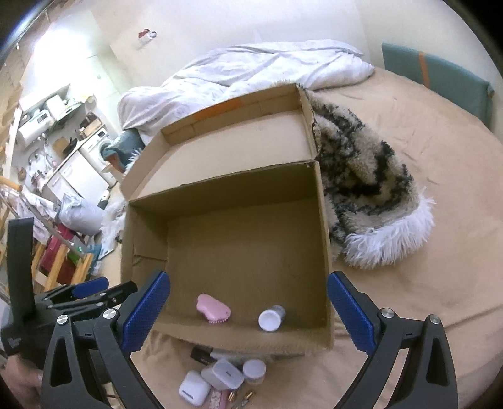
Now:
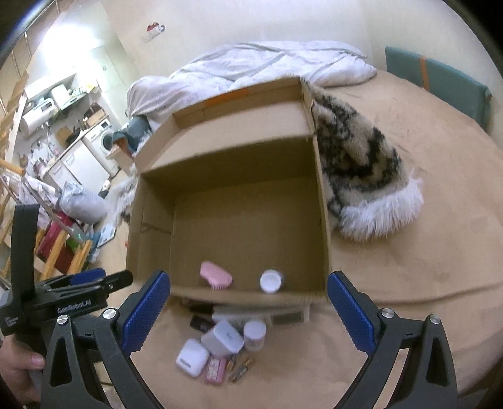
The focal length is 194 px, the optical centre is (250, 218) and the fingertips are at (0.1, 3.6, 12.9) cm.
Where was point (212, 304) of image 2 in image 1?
[209, 347]
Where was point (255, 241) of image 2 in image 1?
[253, 272]
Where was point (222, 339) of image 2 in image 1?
[221, 378]
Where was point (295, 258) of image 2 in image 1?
[296, 291]
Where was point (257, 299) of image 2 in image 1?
[256, 338]
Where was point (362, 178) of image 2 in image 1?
[368, 198]
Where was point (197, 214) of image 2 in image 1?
[192, 241]
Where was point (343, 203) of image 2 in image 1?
[348, 229]
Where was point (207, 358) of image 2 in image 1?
[209, 391]
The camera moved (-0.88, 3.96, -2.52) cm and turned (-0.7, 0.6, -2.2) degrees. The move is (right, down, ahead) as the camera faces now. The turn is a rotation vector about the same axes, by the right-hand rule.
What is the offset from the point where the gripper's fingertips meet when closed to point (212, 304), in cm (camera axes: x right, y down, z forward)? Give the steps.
In image 1: (209, 347)
Lens distortion: too large to triangulate
Depth ≈ 26.4 cm
Right of the camera ≈ -5.7 cm
Down from the camera ≈ 12.8 cm
From the fingertips = (right, down, depth) − fingertips = (-5.7, 12.8, 26.4) − (0.1, 3.6, 12.9) = (-5.8, 9.2, 13.5) cm
Between the fingers? no
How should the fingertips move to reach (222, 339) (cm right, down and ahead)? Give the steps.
In image 1: (221, 378)
Lens distortion: too large to triangulate
Depth ≈ 19.4 cm
Right of the camera ≈ -3.3 cm
Down from the camera ≈ 14.3 cm
From the fingertips = (right, down, depth) − fingertips = (-3.3, 14.3, 19.4) − (0.1, 3.6, 12.9) = (-3.4, 10.7, 6.5) cm
Between the fingers? no
